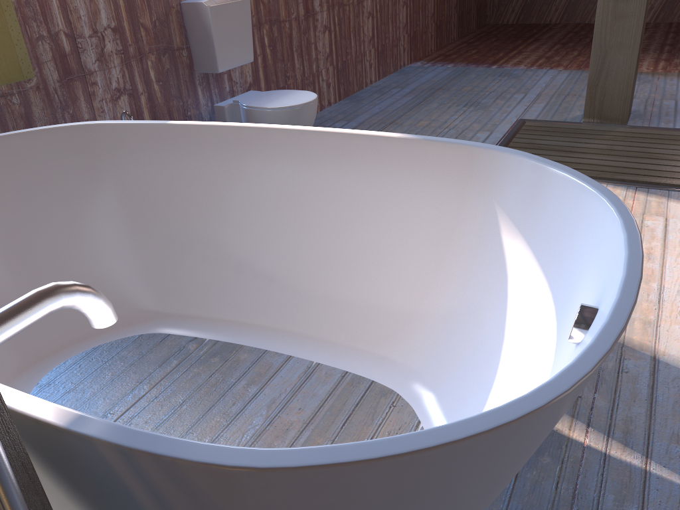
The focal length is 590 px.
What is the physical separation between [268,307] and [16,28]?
1445 mm

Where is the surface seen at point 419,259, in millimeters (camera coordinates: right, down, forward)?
(221, 12, 1642)

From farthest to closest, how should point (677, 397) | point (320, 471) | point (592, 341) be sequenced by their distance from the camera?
point (677, 397) > point (592, 341) > point (320, 471)

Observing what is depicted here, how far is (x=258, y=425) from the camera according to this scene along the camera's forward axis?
1.58m

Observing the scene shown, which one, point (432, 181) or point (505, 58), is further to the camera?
point (505, 58)

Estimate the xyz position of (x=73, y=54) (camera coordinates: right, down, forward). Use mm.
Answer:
(-1150, -863, 2539)

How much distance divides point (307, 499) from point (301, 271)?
3.95 feet

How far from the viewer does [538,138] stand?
3.49 m

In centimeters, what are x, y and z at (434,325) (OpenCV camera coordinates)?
(26, 19, 164)

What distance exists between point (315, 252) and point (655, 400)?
1.02 metres

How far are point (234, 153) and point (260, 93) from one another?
1.61 metres

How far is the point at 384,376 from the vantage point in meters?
1.71

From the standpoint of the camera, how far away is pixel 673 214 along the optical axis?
98.8 inches

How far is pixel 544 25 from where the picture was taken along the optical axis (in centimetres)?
731

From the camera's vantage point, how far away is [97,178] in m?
1.99

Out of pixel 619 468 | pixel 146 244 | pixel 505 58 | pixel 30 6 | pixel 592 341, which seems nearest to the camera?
pixel 592 341

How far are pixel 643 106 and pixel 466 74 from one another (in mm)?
1651

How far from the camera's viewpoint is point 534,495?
1330 millimetres

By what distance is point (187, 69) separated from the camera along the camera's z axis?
10.3 feet

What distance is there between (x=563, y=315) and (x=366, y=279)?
681 mm

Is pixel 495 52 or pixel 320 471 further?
pixel 495 52

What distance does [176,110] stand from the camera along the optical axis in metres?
3.13

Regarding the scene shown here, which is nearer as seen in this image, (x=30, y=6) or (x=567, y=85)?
(x=30, y=6)
